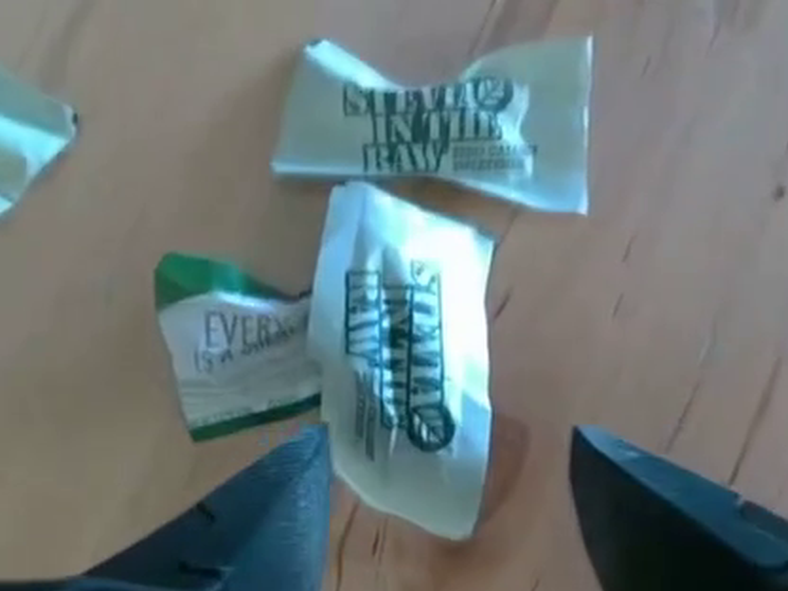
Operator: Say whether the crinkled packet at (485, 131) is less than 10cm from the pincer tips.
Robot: yes
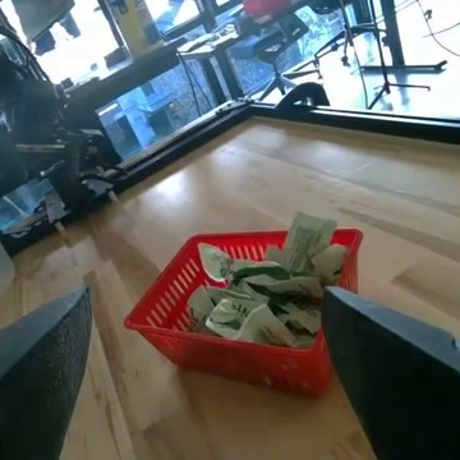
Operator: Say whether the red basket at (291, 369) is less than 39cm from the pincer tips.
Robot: yes
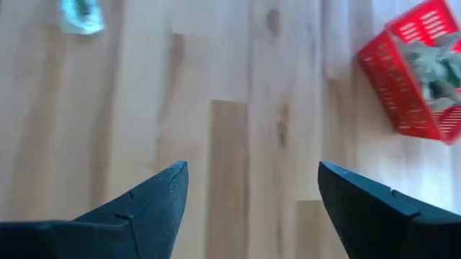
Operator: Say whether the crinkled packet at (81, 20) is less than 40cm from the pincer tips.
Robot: yes
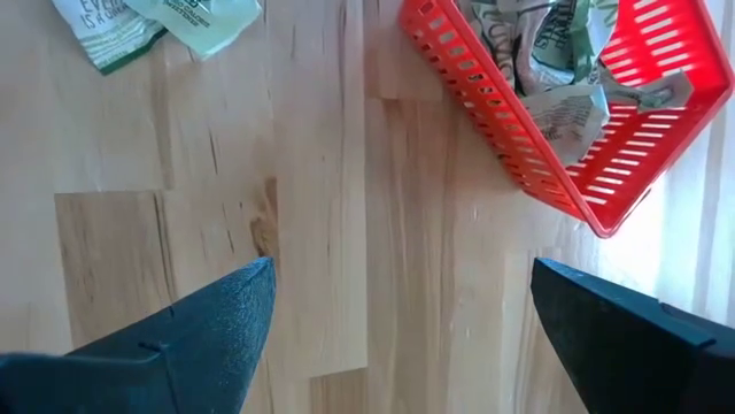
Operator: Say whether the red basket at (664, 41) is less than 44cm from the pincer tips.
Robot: yes
